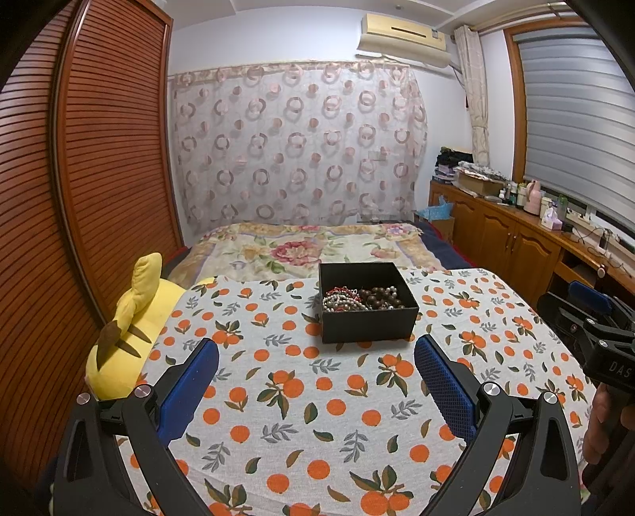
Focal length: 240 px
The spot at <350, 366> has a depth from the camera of 11.3 inches.
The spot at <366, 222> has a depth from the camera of 89.3 inches.
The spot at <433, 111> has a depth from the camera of 70.0 inches.
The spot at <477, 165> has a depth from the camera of 60.3 inches.
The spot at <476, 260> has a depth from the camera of 62.3 inches.
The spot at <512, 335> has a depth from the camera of 11.9 inches.
